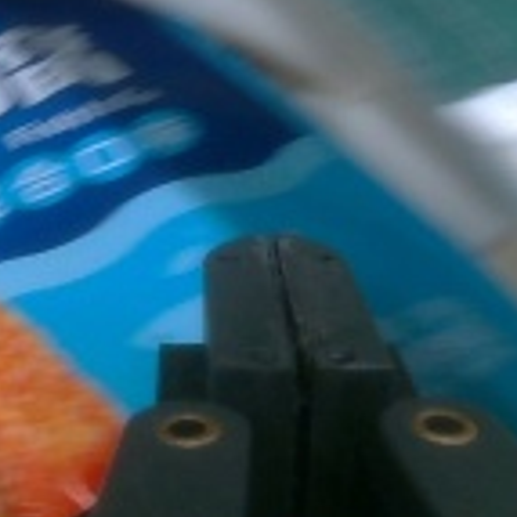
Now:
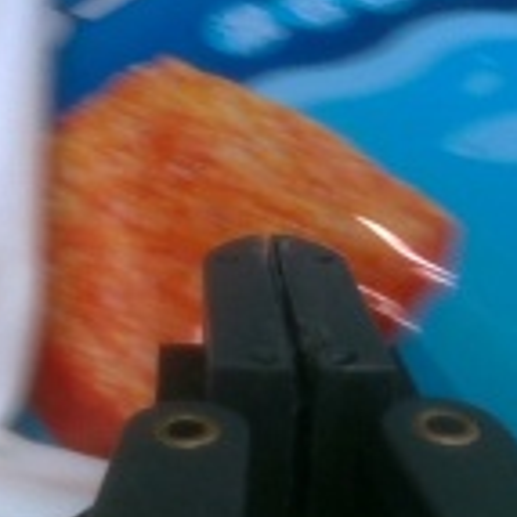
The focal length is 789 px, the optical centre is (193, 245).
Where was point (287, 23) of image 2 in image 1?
[11, 204]
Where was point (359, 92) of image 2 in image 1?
[65, 281]
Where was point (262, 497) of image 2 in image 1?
on the gripper
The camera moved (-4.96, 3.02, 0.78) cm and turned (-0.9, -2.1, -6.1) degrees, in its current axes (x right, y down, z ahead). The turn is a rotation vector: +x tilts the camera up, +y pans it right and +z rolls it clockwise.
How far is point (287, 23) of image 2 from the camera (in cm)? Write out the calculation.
In image 1: (11, 204)
Lens distortion: small
With the camera's turn undone = (11, 204) rotated by (0.9, 2.1, 6.1) degrees = (47, 174)
Parallax in x = 47 - 287 = -240 px
Pixels from centre = 47 - 193 = -146 px
Depth = (focal length × move right - pixels from centre × move ahead) / parallax = (789 × (-4.96) - (-146) × 0.78) / (-240) = (-3913.44 - (-113.88)) / (-240) = -3799.56 / (-240) = 15.8 cm
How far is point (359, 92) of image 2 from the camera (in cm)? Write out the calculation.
In image 1: (65, 281)
Lens distortion: small
With the camera's turn undone = (65, 281) rotated by (0.9, 2.1, 6.1) degrees = (92, 256)
Parallax in x = 92 - 359 = -267 px
Pixels from centre = 92 - 193 = -101 px
Depth = (focal length × move right - pixels from centre × move ahead) / parallax = (789 × (-4.96) - (-101) × 0.78) / (-267) = (-3913.44 - (-78.78)) / (-267) = -3834.66 / (-267) = 14.4 cm
